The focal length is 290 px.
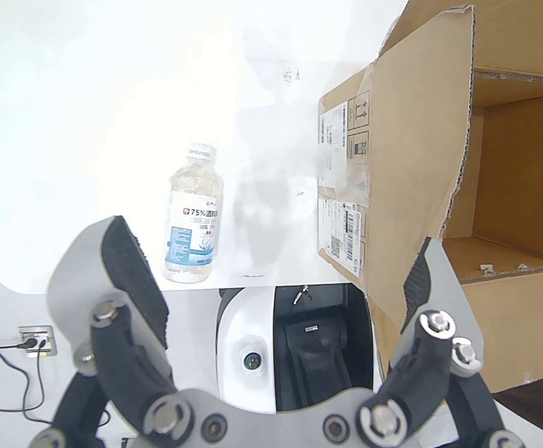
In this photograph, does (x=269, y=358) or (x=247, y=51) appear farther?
(x=269, y=358)

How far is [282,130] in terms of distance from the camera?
41.6cm

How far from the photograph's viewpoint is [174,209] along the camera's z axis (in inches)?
14.02

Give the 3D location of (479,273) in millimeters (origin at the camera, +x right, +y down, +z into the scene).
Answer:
(263, 63, 348)

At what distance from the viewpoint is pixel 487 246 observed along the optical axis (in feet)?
1.456

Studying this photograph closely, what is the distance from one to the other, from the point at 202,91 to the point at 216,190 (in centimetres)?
13.6

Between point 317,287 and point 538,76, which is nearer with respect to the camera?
point 538,76

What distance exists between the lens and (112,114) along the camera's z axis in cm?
37.0

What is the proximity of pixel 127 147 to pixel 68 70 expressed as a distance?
0.115 m

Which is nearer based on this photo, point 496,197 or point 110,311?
point 110,311

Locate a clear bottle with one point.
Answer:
(193,214)

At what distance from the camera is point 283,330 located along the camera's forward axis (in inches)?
34.74

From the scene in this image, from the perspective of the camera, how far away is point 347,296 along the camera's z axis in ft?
2.990

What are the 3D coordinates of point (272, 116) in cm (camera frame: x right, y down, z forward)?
(0.2, -15.4, 40.9)

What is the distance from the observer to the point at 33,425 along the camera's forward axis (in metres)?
1.016

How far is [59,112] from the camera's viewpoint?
358mm

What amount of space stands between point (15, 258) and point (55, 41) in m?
0.287

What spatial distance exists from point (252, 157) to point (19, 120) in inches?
11.84
